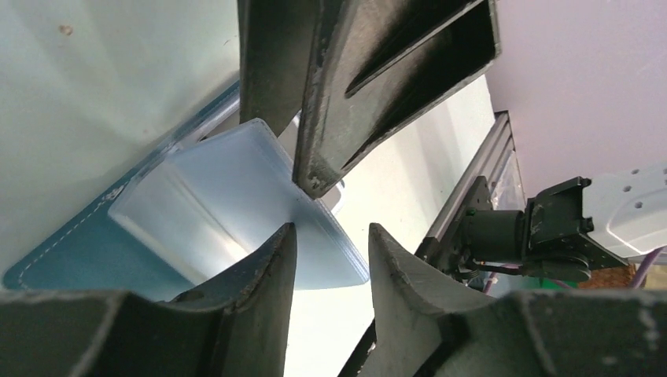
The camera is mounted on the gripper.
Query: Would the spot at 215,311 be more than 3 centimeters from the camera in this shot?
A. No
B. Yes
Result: B
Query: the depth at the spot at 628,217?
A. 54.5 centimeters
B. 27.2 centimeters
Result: B
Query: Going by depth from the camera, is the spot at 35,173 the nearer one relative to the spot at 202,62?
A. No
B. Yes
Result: B
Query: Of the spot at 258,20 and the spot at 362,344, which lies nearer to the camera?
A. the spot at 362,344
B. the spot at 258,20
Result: B
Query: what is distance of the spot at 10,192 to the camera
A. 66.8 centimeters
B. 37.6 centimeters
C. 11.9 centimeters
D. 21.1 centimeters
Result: C
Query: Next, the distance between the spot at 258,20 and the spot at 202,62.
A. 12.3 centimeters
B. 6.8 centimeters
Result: B
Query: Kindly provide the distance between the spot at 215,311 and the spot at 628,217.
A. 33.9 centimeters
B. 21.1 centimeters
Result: A
